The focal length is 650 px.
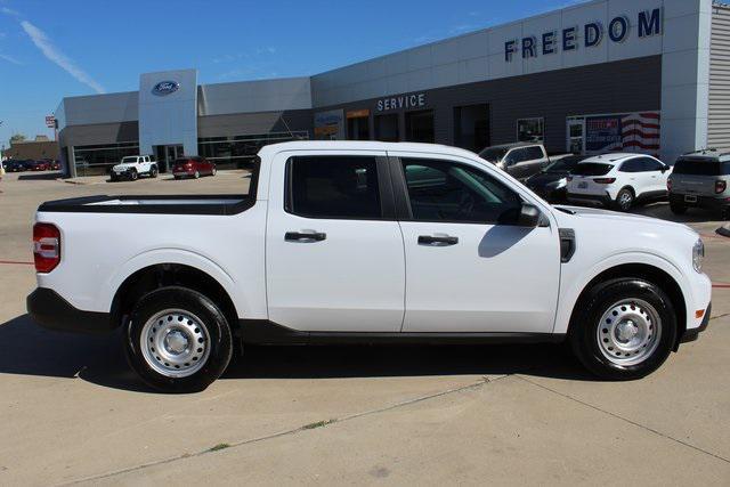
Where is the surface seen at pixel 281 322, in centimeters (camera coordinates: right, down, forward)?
(-61, 57, 474)

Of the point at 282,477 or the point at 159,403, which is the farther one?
the point at 159,403

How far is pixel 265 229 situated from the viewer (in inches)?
183

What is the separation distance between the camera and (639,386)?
4.80m

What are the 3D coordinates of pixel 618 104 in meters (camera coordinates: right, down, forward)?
(9.97, -5.46, 25.50)

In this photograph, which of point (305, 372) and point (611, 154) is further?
point (611, 154)

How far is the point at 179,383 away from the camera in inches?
188

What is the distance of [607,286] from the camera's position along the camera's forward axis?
15.6 ft

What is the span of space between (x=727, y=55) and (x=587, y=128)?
5620 mm

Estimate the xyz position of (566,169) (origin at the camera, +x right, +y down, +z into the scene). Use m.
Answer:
(6.09, -2.24, 19.64)

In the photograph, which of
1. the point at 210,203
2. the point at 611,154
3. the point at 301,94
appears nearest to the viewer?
the point at 210,203

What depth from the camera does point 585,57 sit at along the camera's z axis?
26453 millimetres

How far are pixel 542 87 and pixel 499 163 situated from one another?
978 centimetres

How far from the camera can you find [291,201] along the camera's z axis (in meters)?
4.71

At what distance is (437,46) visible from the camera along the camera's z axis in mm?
35781

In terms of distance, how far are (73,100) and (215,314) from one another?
5984 cm

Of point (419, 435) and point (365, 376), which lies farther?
point (365, 376)

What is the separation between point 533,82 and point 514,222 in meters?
26.5

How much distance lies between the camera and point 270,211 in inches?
184

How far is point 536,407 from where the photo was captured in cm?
441

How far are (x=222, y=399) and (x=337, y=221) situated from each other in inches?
60.1

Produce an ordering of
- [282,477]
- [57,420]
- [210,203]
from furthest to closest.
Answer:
[210,203] > [57,420] > [282,477]

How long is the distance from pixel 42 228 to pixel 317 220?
6.67ft
